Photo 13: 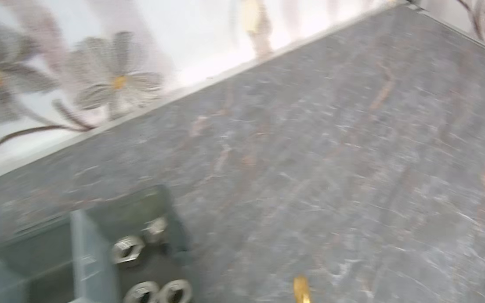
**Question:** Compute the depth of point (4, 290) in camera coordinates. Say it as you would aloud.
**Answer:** Twenty-seven centimetres.

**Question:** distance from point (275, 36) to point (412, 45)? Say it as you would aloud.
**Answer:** Twenty-three centimetres.

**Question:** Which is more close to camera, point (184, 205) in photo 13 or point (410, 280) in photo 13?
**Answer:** Point (410, 280) in photo 13.

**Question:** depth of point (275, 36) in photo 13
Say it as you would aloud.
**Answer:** Fifty centimetres.

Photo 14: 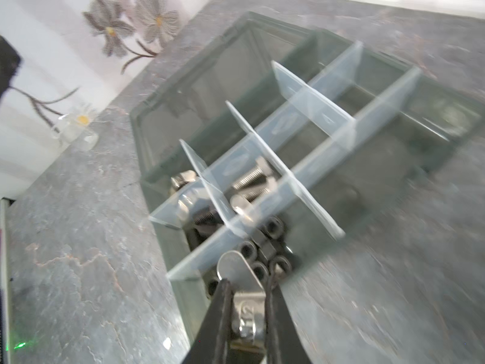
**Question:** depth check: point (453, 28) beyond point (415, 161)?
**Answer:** Yes.

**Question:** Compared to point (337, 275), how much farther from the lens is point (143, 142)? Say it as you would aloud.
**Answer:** Seventeen centimetres.

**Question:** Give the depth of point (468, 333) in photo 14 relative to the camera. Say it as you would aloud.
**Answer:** Fifteen centimetres.

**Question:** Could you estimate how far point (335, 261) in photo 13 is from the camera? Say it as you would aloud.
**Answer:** Twenty-five centimetres.

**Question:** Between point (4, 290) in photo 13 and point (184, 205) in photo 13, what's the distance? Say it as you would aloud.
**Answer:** Fourteen centimetres.

